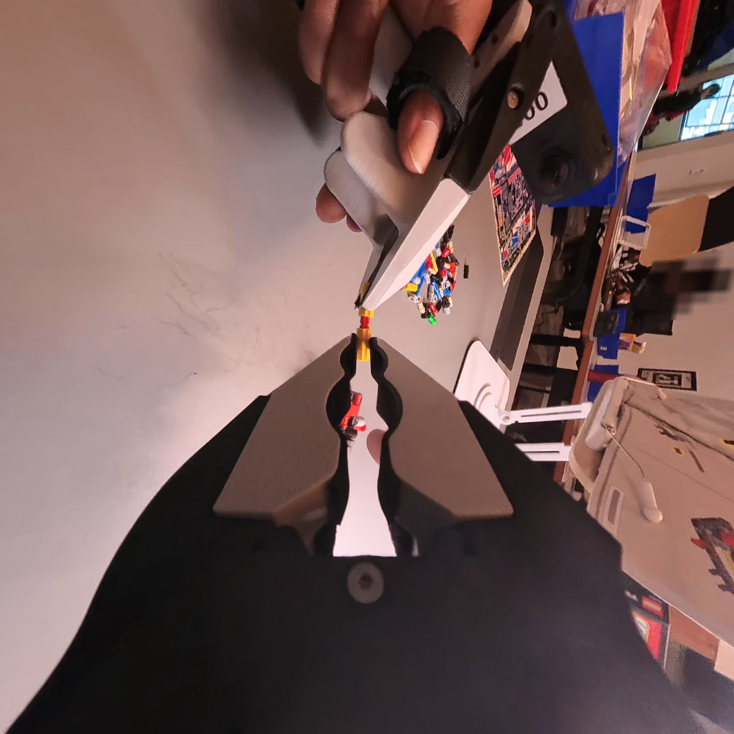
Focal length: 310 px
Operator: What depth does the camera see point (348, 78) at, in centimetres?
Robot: Depth: 13.6 cm.
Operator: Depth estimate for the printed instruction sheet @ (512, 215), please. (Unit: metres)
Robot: About 0.453 m from the camera.
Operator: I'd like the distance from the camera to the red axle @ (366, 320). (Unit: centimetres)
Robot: 15.0 cm.
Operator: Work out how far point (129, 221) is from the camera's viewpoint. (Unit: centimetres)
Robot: 13.2 cm, roughly.
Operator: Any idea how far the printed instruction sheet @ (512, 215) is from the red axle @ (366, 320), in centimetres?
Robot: 42.2 cm or so.
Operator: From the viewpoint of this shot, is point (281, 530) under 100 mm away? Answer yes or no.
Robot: Yes.
